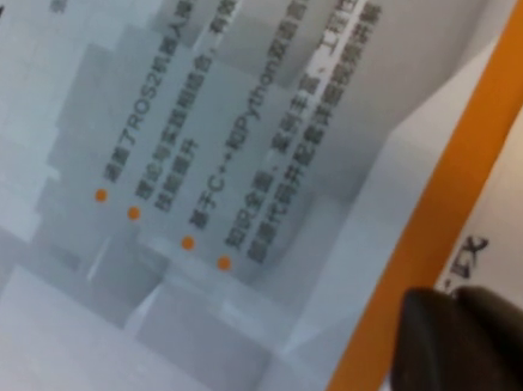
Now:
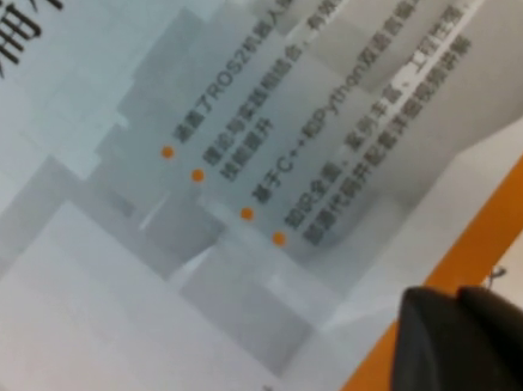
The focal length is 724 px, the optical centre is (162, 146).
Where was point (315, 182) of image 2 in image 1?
[249, 195]
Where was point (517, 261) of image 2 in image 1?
[505, 216]
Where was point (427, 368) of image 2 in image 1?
on the gripper
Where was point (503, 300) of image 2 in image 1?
on the gripper
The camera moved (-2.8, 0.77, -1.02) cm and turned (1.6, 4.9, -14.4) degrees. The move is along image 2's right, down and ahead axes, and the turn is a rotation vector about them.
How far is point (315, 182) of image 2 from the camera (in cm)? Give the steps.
Same point in image 1: (249, 195)
Lens distortion: small
Corrected for the turn = (249, 195) rotated by (-1.6, -4.9, 14.4) degrees = (170, 227)
Shift in x = 170 - 315 = -145 px
Pixels from centre = 170 - 162 = 8 px
Depth = (focal length · move right - pixels from centre · move ahead) / shift = (724 · (-2.8) - 8 · (-1.02)) / (-145) = (-2027.2 - (-8.16)) / (-145) = -2019.04 / (-145) = 13.9 cm
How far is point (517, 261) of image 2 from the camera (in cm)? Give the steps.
Same point in image 1: (505, 216)
Lens distortion: small
Corrected for the turn = (505, 216) rotated by (-1.6, -4.9, 14.4) degrees = (405, 307)
Shift in x = 405 - 517 = -112 px
Pixels from centre = 405 - 162 = 243 px
Depth = (focal length · move right - pixels from centre · move ahead) / shift = (724 · (-2.8) - 243 · (-1.02)) / (-112) = (-2027.2 - (-247.86)) / (-112) = -1779.34 / (-112) = 15.9 cm
